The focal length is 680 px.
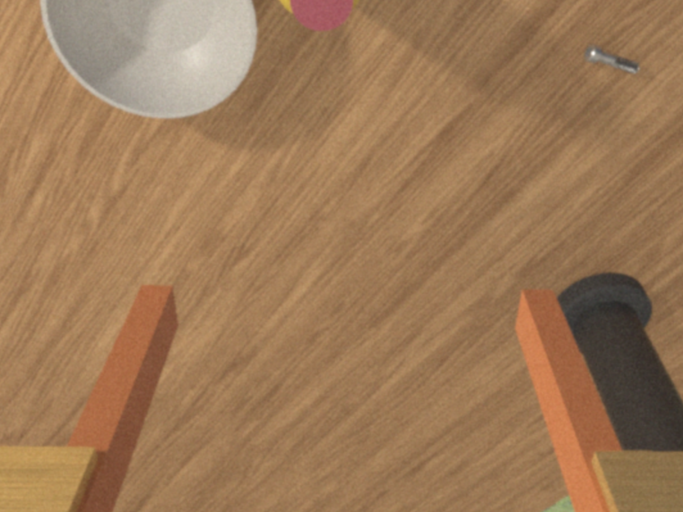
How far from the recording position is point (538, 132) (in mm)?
507

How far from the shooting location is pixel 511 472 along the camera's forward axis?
0.810 m

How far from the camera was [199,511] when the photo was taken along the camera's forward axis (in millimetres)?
824

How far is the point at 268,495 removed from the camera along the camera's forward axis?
2.662ft

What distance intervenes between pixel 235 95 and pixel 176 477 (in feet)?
1.591

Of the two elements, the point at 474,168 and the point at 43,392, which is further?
the point at 43,392

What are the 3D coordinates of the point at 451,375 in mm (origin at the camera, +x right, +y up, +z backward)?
(111, -121, -686)

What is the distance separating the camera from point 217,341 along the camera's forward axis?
2.084 feet

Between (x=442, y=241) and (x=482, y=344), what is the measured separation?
0.141m

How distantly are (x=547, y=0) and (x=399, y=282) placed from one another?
0.857 feet

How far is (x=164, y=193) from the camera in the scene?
20.67 inches

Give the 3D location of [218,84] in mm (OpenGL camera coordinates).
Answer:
(-79, 111, -438)

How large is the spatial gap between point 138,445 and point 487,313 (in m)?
0.397

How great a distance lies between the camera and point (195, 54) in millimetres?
447

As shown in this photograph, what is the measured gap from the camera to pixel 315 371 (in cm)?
67.0

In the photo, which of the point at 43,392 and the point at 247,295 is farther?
the point at 43,392
